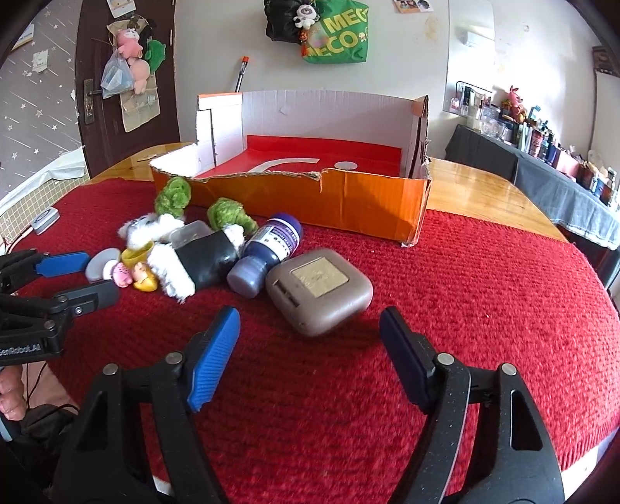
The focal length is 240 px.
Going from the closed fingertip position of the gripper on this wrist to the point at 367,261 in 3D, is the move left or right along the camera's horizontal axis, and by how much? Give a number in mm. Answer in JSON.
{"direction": "right", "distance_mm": 40}

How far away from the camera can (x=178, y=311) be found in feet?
0.405

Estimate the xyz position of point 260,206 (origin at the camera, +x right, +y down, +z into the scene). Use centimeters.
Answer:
(-3.8, -3.4, 18.6)

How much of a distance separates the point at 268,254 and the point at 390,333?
78mm

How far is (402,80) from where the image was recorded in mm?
1075

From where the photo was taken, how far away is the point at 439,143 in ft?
4.090

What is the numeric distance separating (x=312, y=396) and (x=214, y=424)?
4.6 cm

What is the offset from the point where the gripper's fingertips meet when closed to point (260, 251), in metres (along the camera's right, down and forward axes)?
(-0.029, -0.035, 0.005)

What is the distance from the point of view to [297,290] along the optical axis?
11.6 cm

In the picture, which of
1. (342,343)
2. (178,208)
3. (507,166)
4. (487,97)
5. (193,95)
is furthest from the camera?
(193,95)

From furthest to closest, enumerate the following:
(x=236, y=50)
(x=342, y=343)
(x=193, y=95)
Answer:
(x=193, y=95) > (x=236, y=50) > (x=342, y=343)

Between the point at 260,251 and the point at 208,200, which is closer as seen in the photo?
the point at 260,251

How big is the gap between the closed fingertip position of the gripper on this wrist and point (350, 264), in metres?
0.035

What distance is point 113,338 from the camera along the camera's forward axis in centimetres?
10.1

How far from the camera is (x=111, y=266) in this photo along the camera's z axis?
0.133m

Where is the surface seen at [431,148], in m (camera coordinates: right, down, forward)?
(0.783, -0.639, 1.283)

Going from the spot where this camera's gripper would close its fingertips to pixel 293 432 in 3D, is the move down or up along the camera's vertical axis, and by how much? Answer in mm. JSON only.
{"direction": "down", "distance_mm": 39}

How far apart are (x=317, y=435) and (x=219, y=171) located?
0.318m

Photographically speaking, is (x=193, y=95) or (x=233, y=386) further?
(x=193, y=95)

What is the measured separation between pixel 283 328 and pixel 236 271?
0.039 metres

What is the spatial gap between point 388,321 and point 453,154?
4.783ft

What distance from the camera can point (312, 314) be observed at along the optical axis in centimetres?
10.5

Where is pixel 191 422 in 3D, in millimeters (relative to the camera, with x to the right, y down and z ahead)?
(-31, 46, 45)

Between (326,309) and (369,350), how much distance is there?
31mm

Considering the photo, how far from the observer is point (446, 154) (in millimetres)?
1264

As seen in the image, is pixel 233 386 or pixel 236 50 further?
pixel 236 50

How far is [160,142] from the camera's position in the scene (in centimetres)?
139.4
